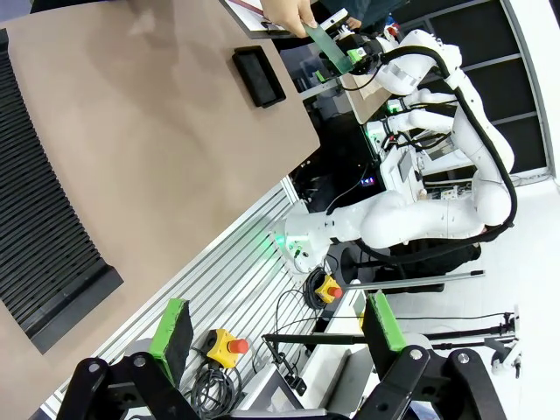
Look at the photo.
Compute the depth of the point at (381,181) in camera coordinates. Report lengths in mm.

I'd estimate 2019 millimeters.

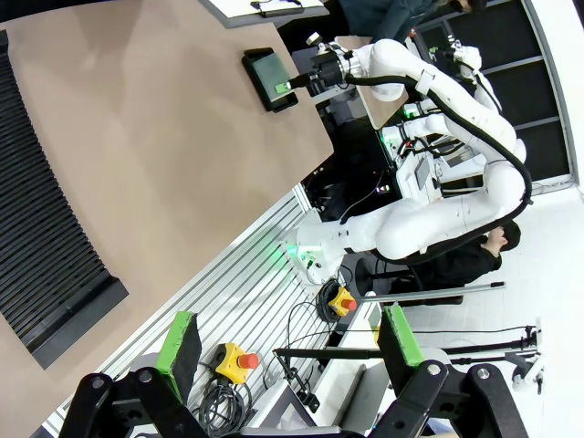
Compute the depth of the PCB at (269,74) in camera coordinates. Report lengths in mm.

I'd estimate 880 millimeters.

